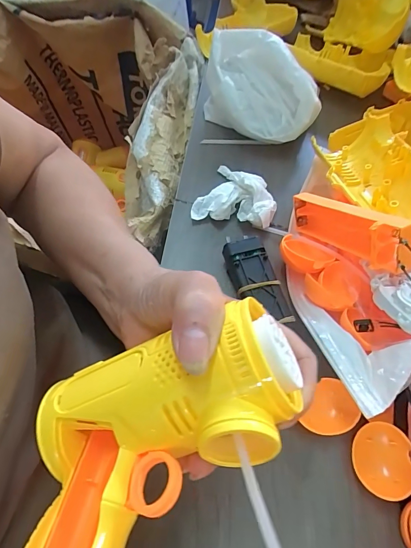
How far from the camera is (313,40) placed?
1.565 ft

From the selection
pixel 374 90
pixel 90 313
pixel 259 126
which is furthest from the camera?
pixel 374 90

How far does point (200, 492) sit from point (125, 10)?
574 millimetres

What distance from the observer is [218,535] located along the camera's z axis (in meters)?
0.208

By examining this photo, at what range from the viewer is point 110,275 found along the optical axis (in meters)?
0.225

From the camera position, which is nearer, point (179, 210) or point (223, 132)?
point (179, 210)

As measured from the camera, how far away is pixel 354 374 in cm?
22.5

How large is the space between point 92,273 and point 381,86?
0.397 m

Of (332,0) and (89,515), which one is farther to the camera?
(332,0)

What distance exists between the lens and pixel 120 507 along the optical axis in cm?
14.3

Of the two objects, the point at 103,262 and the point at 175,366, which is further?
the point at 103,262

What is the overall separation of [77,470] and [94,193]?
0.193 metres

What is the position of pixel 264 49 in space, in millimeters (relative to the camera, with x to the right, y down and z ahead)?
(61, -229, 366)

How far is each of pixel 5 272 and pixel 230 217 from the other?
0.204m

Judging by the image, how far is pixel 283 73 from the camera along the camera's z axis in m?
0.358

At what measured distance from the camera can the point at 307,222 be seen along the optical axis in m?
0.318

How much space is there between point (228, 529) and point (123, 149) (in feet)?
2.146

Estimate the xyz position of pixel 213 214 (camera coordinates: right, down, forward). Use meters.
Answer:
(0.007, -0.054, 0.322)

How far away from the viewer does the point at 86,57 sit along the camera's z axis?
530 millimetres

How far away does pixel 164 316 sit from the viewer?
179mm

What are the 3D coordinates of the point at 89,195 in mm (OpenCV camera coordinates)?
(-90, -61, 270)

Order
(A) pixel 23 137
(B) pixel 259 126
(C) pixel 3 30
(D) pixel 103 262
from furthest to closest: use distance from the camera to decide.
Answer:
(C) pixel 3 30 → (B) pixel 259 126 → (A) pixel 23 137 → (D) pixel 103 262

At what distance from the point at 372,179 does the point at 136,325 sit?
24.6 cm
